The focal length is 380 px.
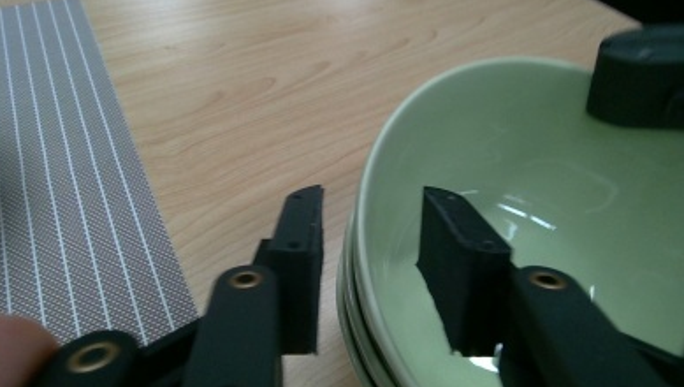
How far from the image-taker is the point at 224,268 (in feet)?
0.655

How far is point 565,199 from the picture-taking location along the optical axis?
0.149 m

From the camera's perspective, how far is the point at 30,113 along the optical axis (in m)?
0.259

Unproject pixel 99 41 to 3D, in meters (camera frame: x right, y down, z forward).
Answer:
(-0.203, -0.127, 0.316)

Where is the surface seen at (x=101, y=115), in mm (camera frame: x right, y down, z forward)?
(-167, -54, 262)

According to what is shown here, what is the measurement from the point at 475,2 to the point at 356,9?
0.132 meters

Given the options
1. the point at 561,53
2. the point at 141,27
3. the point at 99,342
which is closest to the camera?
the point at 99,342

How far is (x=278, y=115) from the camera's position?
10.85 inches

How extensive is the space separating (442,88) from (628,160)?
6.6cm

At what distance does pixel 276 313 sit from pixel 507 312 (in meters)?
0.042

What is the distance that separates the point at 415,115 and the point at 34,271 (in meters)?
0.205

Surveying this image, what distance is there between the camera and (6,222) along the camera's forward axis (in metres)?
0.207

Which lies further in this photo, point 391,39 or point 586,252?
point 391,39

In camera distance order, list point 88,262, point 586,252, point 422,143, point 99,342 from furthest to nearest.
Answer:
point 88,262, point 586,252, point 422,143, point 99,342

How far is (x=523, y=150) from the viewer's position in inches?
5.57

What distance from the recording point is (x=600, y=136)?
0.401 ft

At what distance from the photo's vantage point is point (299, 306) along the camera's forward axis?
0.078 metres

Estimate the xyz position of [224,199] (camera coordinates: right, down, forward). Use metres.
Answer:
(-0.070, 0.004, 0.227)

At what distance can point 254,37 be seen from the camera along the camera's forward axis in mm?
334

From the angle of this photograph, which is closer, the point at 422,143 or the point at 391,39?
the point at 422,143

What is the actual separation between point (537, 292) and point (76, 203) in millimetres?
241

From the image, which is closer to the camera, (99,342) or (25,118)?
(99,342)

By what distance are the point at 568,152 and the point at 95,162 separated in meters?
0.256
